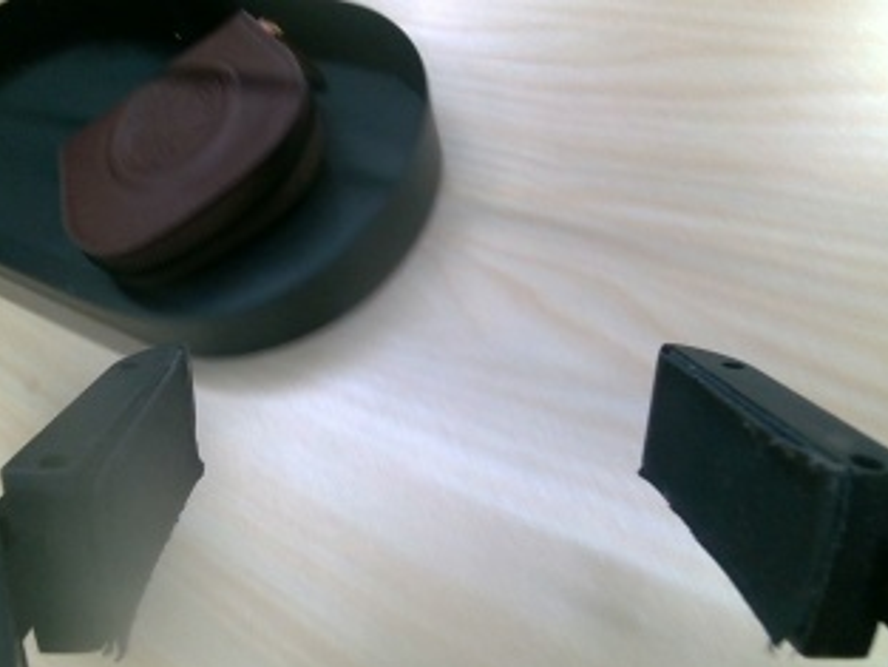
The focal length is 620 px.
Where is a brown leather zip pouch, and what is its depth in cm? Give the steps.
Pixel: (188, 168)
Edge pixels: (82, 248), (308, 77)
Span in pixels = √((308 − 82)² + (248 − 77)²) = 283 px
Real span ≈ 10.3 cm
Depth = focal length × real span / span in pixels = 620 × 10.3 / 283 = 22.6 cm
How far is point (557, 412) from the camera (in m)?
0.18
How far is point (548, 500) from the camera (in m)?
0.17
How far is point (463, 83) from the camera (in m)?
0.25
